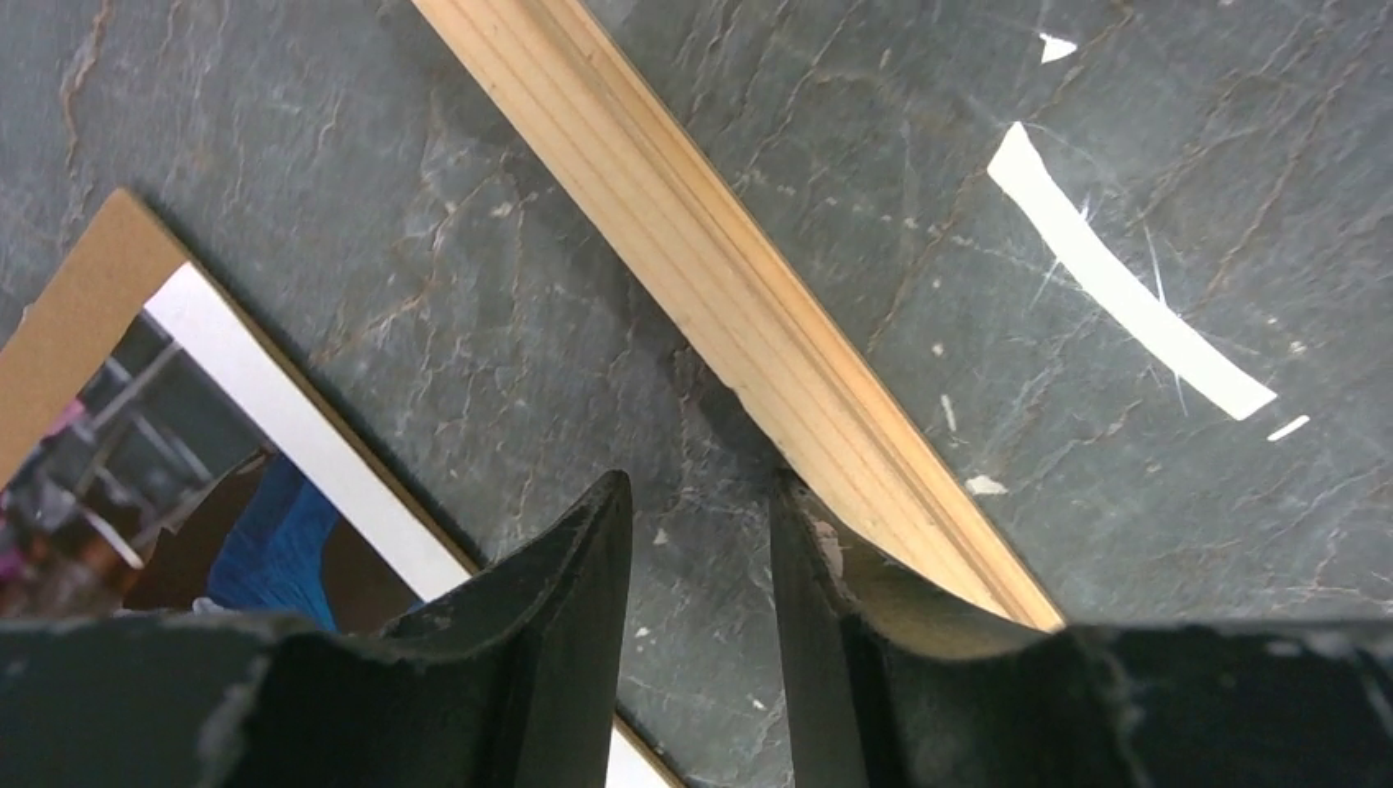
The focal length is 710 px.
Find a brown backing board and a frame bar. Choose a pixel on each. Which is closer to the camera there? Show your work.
Brown backing board: pixel (82, 312), depth: about 16.7 cm
Frame bar: pixel (723, 279), depth: about 13.0 cm
Depths: 13.0 < 16.7
Closer to the camera: frame bar
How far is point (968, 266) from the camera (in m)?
0.132
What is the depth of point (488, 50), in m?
0.127
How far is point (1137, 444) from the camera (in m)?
0.135
